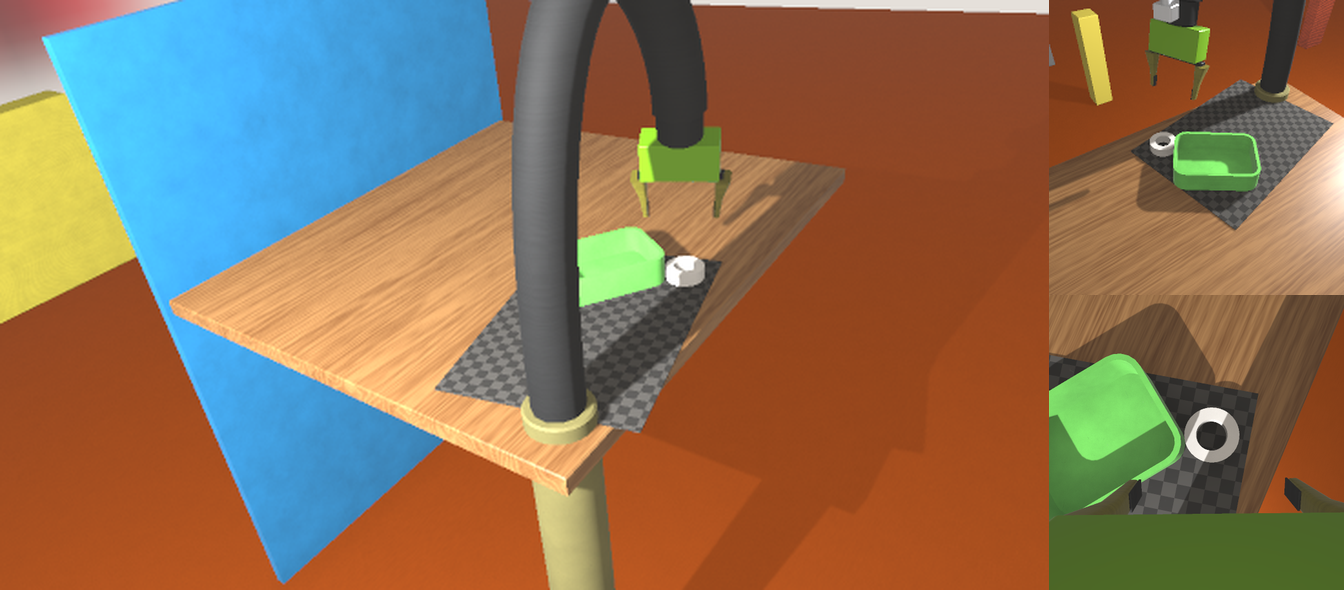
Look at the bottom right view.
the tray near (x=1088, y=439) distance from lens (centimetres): 27
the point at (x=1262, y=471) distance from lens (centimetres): 27
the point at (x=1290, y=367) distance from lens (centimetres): 27
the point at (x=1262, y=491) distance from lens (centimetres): 26
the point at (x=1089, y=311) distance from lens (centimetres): 28
